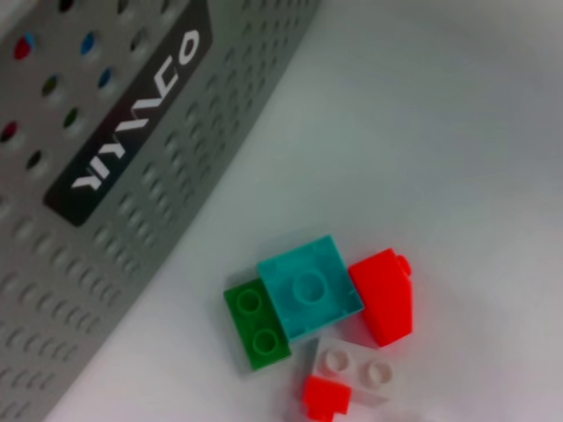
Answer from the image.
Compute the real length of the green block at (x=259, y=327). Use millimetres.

30 millimetres.

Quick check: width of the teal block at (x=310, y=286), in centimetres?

3.0 centimetres.

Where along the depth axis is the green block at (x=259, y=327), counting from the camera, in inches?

7.7 inches.

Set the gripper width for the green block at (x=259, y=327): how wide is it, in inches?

0.6 inches.

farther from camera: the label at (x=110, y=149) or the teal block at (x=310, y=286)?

The teal block.

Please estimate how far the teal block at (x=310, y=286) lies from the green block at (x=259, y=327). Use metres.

0.024 metres.

